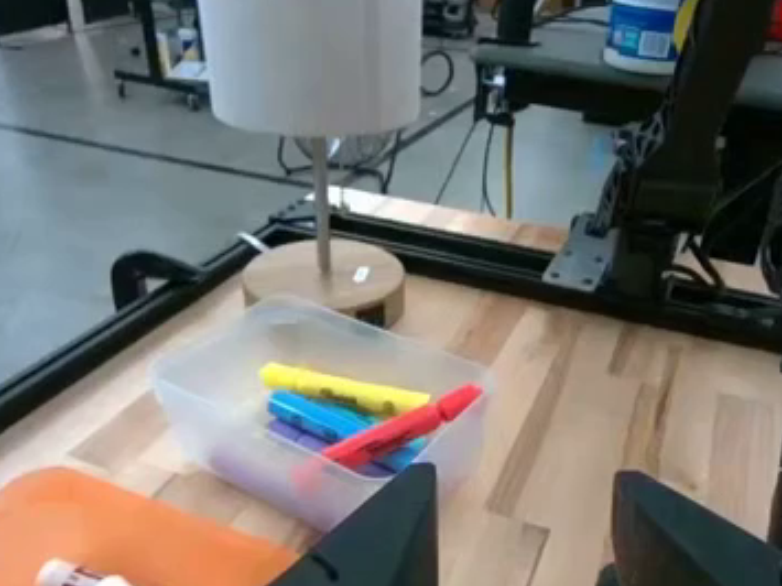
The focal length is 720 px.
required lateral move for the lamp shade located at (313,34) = left
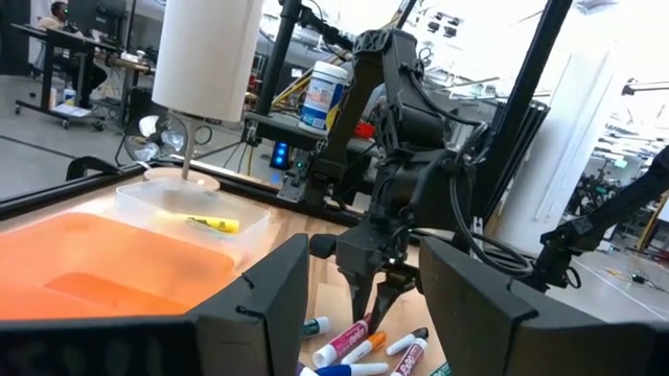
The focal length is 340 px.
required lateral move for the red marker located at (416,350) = right
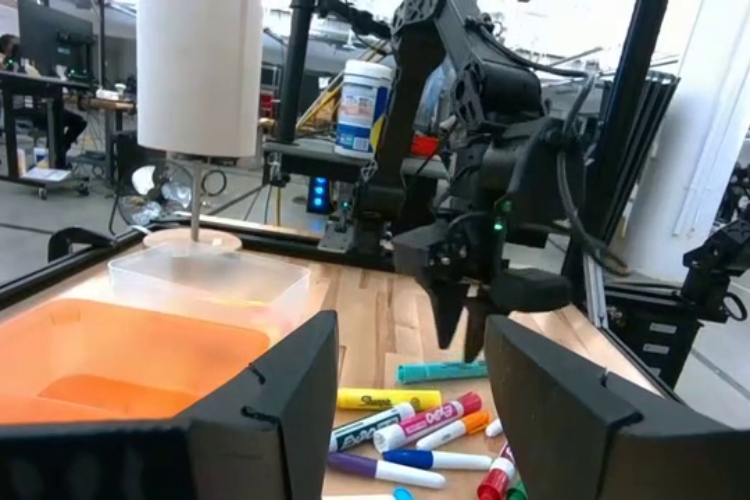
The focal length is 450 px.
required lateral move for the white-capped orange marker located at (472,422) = right
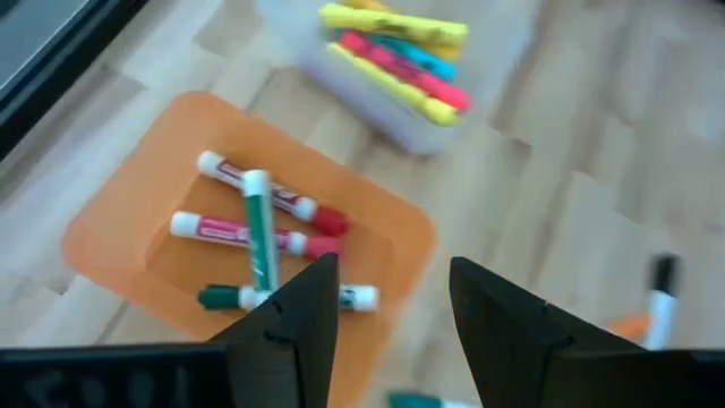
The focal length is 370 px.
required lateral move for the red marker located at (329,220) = left
